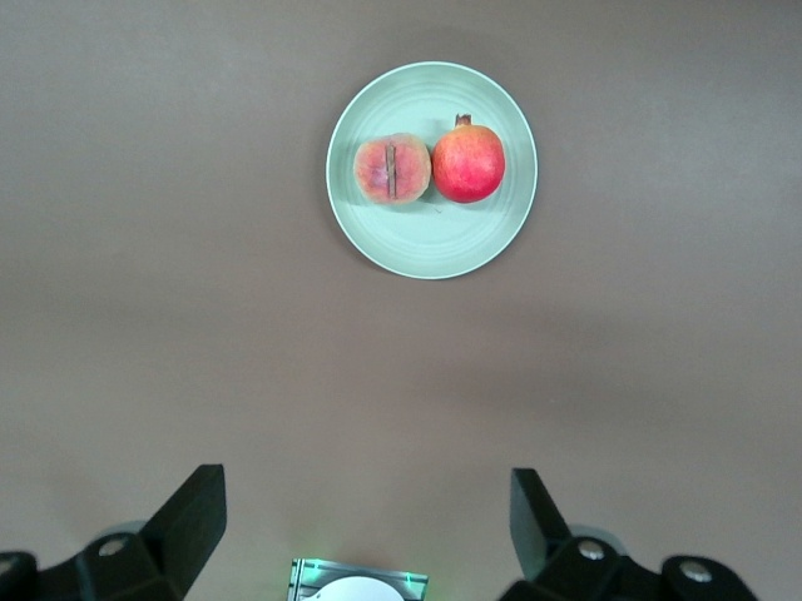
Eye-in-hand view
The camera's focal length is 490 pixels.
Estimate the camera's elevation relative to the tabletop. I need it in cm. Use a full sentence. The lens's height over the tabletop is 56 centimeters.
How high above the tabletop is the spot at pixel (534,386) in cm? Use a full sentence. The spot at pixel (534,386) is 0 centimeters above the tabletop.
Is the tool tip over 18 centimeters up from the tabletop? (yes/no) yes
